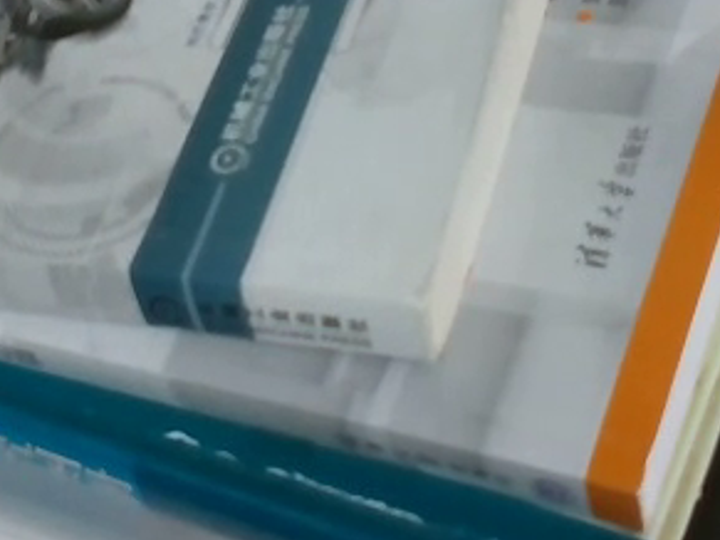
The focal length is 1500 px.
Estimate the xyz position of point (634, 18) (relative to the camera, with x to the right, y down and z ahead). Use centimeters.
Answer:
(5.1, -4.7, 28.1)

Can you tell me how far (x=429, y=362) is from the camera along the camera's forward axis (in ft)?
0.799

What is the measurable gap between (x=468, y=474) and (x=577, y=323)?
0.098ft

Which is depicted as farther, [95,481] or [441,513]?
[95,481]

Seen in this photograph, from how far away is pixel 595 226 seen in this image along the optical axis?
25.5cm

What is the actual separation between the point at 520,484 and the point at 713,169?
6.4 centimetres

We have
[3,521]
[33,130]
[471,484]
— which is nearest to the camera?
[471,484]

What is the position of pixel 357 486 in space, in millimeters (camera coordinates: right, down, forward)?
(-1, 36, 250)

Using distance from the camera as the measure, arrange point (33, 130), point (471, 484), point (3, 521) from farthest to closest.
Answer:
1. point (3, 521)
2. point (33, 130)
3. point (471, 484)

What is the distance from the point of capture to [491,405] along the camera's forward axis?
0.239 metres

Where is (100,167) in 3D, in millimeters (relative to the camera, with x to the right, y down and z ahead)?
(-47, -18, 268)

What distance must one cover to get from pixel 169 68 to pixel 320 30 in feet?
0.097

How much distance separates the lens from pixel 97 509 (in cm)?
33.4

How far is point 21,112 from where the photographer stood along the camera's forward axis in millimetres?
281

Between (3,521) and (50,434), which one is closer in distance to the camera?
(50,434)

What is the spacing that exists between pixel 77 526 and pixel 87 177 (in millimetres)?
99

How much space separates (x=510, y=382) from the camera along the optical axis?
24.1 centimetres

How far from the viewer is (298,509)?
0.254 metres

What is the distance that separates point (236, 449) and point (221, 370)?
15mm

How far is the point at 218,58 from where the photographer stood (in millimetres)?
277

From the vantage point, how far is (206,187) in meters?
0.259

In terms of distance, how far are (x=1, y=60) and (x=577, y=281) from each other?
0.122 metres
